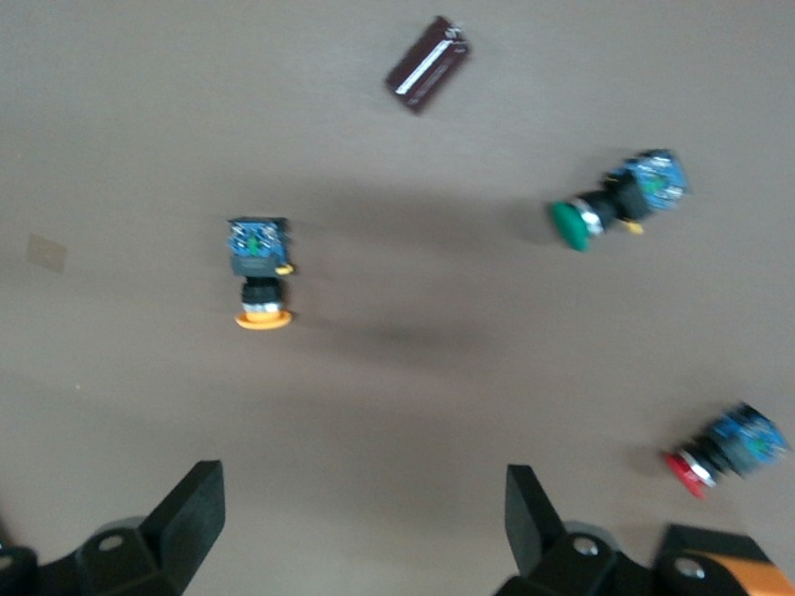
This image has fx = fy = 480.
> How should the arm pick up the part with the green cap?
Gently, by the dark body
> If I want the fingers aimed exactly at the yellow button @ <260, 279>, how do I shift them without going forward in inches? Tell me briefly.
3.5 inches left and 2.1 inches up, then it's aligned.
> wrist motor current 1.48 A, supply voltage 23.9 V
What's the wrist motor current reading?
1.48 A
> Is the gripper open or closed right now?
The gripper is open.
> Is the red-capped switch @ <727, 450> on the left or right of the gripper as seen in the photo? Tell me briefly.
That's right.
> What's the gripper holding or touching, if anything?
Nothing
